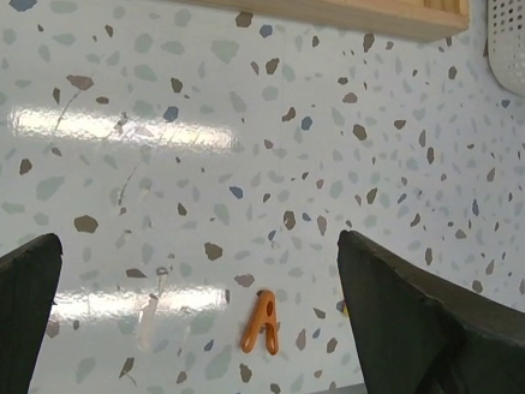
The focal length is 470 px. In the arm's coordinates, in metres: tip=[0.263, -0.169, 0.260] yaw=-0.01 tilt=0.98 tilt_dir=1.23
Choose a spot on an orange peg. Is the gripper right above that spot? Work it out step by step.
Orange peg: at (261, 322)
Going straight down, the gripper lands at: (74, 210)
Error right in the picture ~ 0.165 m
Error up in the picture ~ -0.103 m
Picture right, in the arm's axes = (cos(yaw), sin(yaw)) = (cos(-0.01), sin(-0.01)) = (1.000, -0.010)
Picture up, in the arm's axes = (-sin(yaw), cos(yaw)) = (0.010, 1.000)
Move = error right * picture right + error up * picture up = 0.165 * (1.000, -0.010) + (-0.103) * (0.010, 1.000) = (0.164, -0.105) m
Target = tip + move = (0.263, -0.169) + (0.164, -0.105) = (0.427, -0.274) m
Distance to move = sqrt(0.164**2 + (-0.105)**2) = 0.195 m
Lined up (within 0.02 m)? 0.195 >= 0.02, so no
